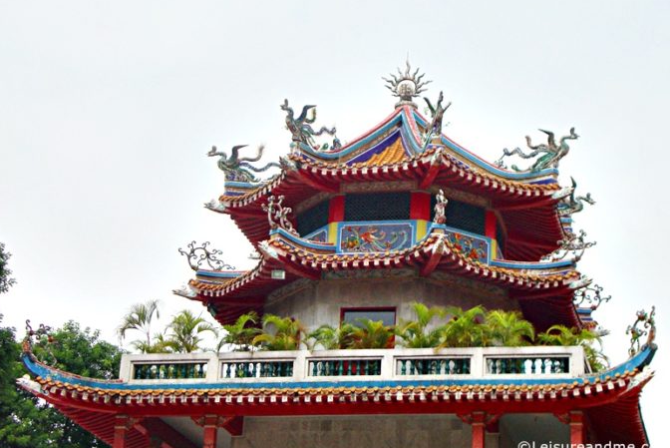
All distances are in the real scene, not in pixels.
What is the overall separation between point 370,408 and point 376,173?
6.60 meters

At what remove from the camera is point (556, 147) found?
109 feet

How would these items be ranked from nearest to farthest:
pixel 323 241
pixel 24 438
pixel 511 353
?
pixel 511 353 → pixel 323 241 → pixel 24 438

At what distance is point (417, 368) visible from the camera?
28.4 metres

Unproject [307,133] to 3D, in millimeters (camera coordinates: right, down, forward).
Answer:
(-680, -2250, 33500)

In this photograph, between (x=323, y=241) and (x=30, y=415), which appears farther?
(x=30, y=415)

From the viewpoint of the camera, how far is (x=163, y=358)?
29893 mm

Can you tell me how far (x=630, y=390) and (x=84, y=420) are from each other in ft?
40.3

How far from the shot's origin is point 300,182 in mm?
33217

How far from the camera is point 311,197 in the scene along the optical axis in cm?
3409

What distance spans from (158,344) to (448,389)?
7154 millimetres

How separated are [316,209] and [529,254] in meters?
6.34

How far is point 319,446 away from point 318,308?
3539 millimetres

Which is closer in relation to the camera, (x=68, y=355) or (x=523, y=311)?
(x=523, y=311)

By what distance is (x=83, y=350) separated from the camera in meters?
47.4

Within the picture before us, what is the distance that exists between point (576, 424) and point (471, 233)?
7.13 meters

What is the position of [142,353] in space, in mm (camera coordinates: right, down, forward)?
(-4334, 2912, 30329)

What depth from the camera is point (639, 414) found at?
2883cm

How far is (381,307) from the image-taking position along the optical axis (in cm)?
3156

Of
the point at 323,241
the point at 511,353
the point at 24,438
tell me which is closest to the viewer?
the point at 511,353

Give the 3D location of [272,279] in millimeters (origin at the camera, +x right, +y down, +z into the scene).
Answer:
(-1498, 1342, 32463)

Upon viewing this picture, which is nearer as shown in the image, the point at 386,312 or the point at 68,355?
the point at 386,312

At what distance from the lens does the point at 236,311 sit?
3462 centimetres
